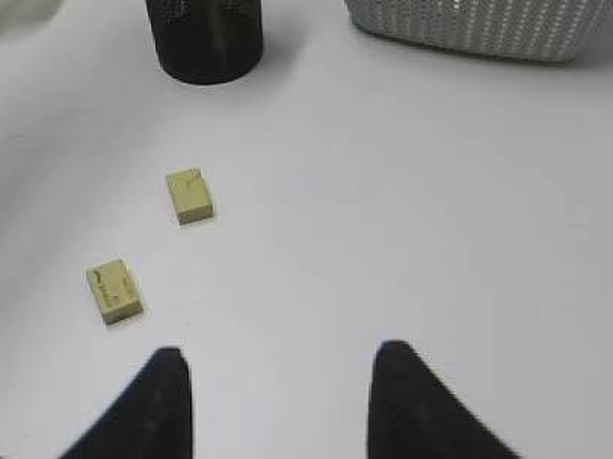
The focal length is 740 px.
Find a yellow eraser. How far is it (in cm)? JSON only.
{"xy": [110, 281], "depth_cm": 39.0}
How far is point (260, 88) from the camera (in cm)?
49.5
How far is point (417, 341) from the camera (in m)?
0.370
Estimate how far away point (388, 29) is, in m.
0.511
